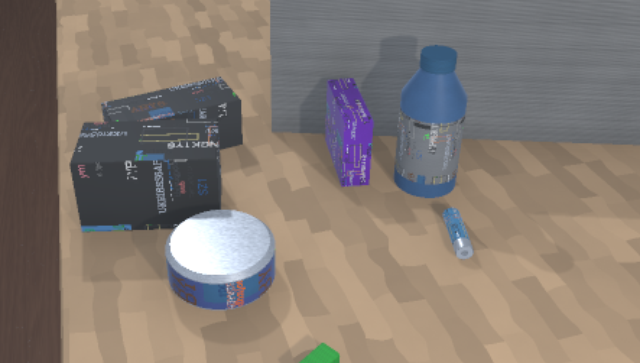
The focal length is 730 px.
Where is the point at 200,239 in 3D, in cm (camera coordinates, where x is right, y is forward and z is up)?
(-9.3, 56.1, -4.5)

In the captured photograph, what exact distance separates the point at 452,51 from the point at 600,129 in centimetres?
21.3

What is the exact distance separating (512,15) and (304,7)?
19.1 centimetres

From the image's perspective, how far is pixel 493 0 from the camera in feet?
2.195

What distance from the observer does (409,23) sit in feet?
2.244

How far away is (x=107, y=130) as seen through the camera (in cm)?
61.7

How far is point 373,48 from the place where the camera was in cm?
69.9

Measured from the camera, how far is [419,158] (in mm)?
650

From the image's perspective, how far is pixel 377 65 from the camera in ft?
2.330

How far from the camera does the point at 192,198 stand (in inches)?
23.90

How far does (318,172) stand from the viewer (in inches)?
27.54

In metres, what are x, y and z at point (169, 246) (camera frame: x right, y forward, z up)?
(-0.115, 0.553, -0.050)

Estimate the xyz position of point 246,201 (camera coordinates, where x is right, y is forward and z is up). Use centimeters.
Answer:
(-6.7, 65.9, -1.8)

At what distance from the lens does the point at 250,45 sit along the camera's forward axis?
0.930 meters
